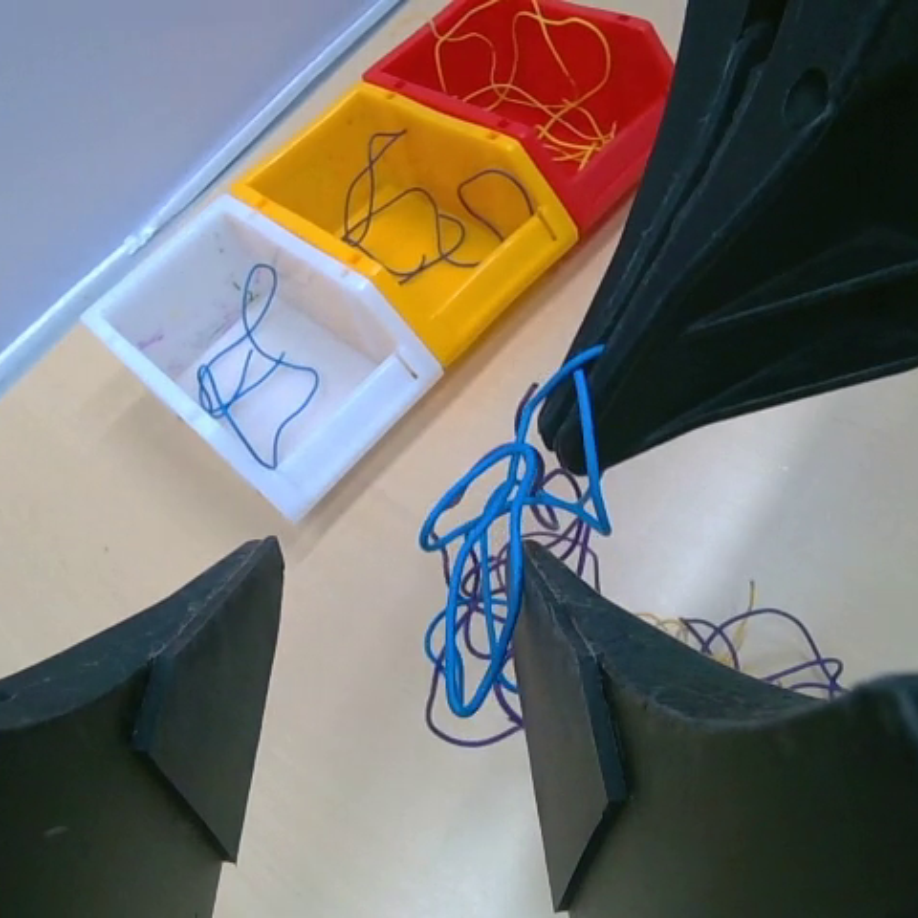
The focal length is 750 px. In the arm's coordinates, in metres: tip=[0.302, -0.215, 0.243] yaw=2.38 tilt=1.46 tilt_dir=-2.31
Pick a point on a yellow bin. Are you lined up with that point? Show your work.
Yellow bin: pixel (446, 176)
Spot straight below the gripper: (538, 769)
Error right in the image ≈ -0.019 m
Error up in the image ≈ 0.353 m
Image right, in the arm's axes = (cos(yaw), sin(yaw)) = (cos(2.38), sin(2.38)) = (-0.724, 0.690)
Image up, in the arm's axes = (-sin(yaw), cos(yaw)) = (-0.690, -0.724)
Move = error right × image right + error up × image up = -0.019 × (-0.724, 0.690) + 0.353 × (-0.690, -0.724) = (-0.230, -0.269) m
New position = tip + move = (0.302, -0.215) + (-0.230, -0.269) = (0.072, -0.484) m
Distance to move = √((-0.230)² + (-0.269)²) = 0.354 m
Lined up (within 0.02 m)? 0.354 ≥ 0.02, so no
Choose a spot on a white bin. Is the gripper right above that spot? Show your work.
White bin: pixel (171, 316)
Spot straight below the gripper: (538, 769)
Error right in the image ≈ -0.200 m
Error up in the image ≈ 0.272 m
Image right, in the arm's axes = (cos(yaw), sin(yaw)) = (cos(2.38), sin(2.38)) = (-0.724, 0.690)
Image up, in the arm's axes = (-sin(yaw), cos(yaw)) = (-0.690, -0.724)
Move = error right × image right + error up × image up = -0.200 × (-0.724, 0.690) + 0.272 × (-0.690, -0.724) = (-0.043, -0.335) m
New position = tip + move = (0.302, -0.215) + (-0.043, -0.335) = (0.259, -0.550) m
Distance to move = √((-0.043)² + (-0.335)²) = 0.338 m
Lined up (within 0.02 m)? 0.338 ≥ 0.02, so no
